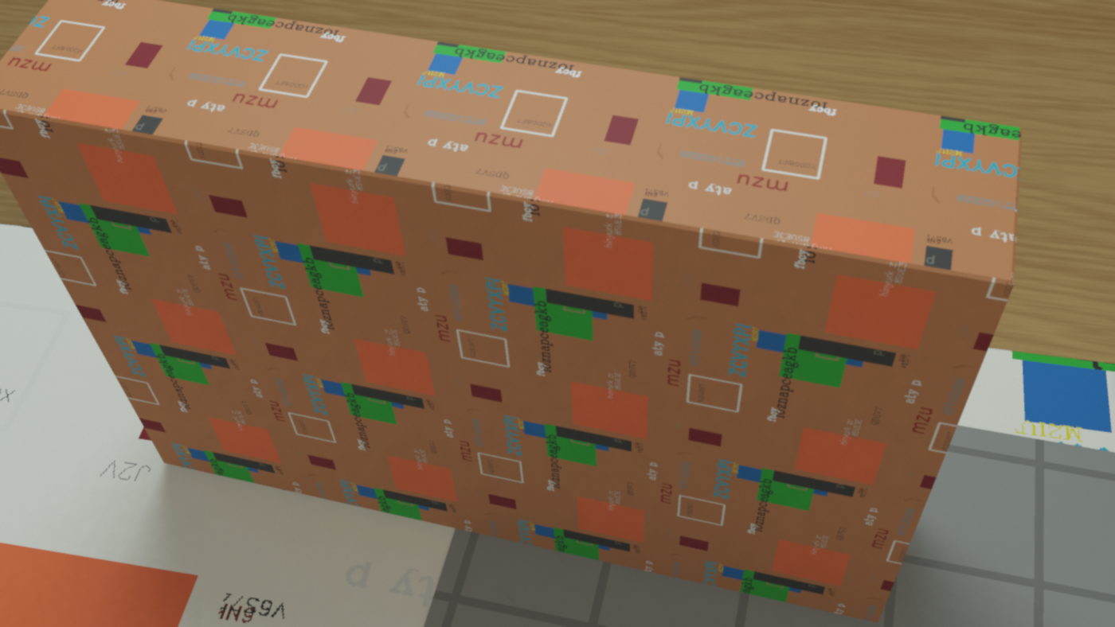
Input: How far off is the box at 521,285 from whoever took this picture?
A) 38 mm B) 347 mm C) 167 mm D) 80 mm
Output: B) 347 mm
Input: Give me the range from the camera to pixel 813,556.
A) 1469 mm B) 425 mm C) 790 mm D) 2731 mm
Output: B) 425 mm
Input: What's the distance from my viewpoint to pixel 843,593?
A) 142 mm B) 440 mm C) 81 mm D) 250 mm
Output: B) 440 mm
